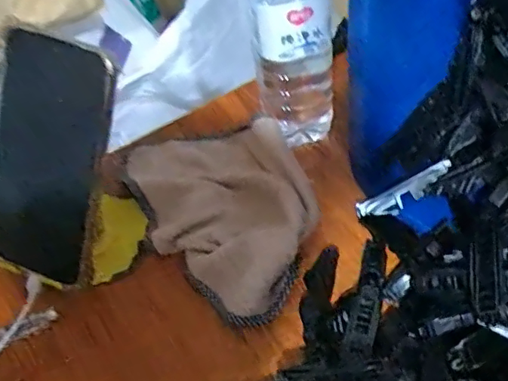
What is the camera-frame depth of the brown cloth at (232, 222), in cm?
43.8
